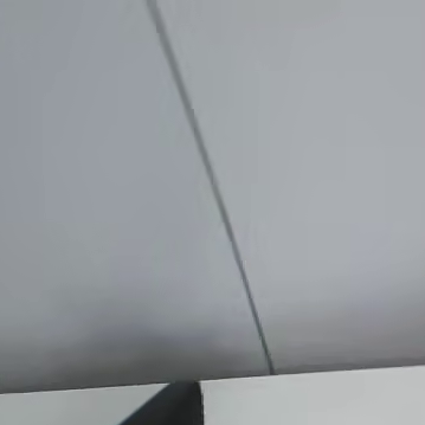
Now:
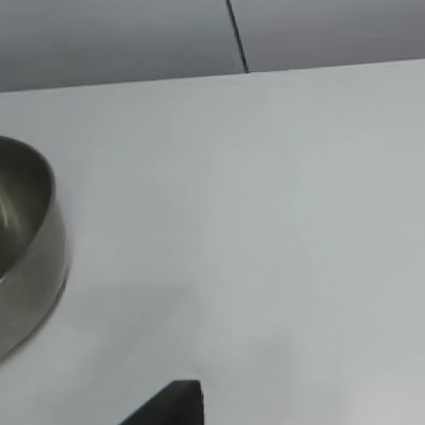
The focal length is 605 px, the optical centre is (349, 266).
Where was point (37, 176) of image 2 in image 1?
out of view
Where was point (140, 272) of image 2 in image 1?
out of view
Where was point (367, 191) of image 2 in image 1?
out of view
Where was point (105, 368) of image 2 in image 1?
out of view
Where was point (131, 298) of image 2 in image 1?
out of view
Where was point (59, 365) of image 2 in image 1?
out of view
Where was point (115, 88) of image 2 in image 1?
out of view
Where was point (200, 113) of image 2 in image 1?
out of view
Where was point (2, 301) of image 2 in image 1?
out of view
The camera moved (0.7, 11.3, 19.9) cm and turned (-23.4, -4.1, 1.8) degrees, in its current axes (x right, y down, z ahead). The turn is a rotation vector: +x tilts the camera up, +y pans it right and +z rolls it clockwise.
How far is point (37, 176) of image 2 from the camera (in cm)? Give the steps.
Match in image 1: out of view, so can't triangulate
Estimated depth ≈ 42.6 cm
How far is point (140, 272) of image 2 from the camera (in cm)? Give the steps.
Match in image 1: out of view, so can't triangulate
Estimated depth ≈ 41.8 cm
